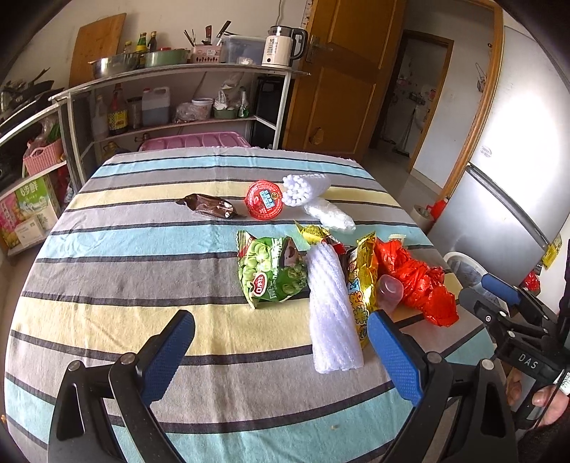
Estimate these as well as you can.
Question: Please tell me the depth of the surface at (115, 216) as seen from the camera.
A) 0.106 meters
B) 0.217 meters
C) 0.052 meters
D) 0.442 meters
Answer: B

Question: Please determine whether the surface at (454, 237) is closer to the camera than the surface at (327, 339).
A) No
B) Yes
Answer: A

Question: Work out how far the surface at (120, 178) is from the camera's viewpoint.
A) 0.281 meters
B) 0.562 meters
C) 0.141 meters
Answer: A

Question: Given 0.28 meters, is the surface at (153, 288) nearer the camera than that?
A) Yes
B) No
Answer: A

